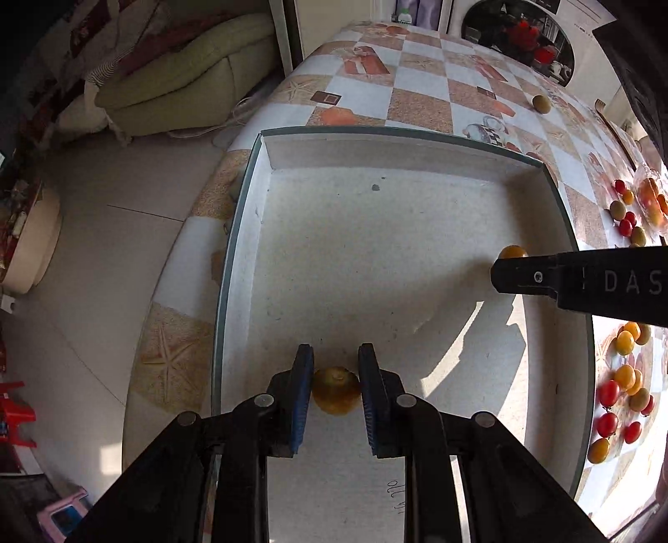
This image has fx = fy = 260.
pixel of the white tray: column 418, row 251
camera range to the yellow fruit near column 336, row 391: 0.102m
